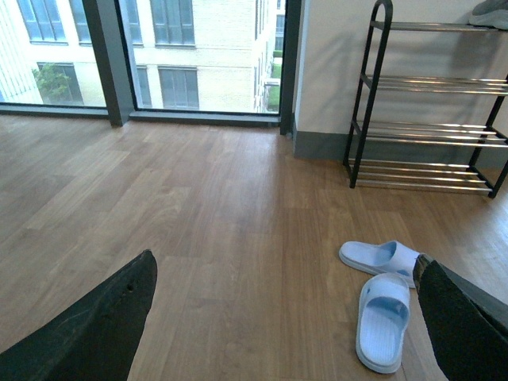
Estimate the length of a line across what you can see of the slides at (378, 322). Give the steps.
Physical span ≈ 9.3 cm
Opposite edges: (358, 321), (407, 325)
Apparent span = √((407 − 358)² + (325 − 321)²) = 49 px
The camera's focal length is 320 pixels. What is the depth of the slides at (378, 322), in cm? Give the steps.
Distance = focal length × physical span ÷ apparent span = 320 × 9.3 ÷ 49 = 60.7 cm
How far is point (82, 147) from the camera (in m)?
1.346
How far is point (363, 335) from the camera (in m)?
0.602
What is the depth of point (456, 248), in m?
0.846
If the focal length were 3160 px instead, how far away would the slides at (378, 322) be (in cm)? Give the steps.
Distance = focal length × physical span ÷ apparent span = 3160 × 9.3 ÷ 49 = 599.8 cm
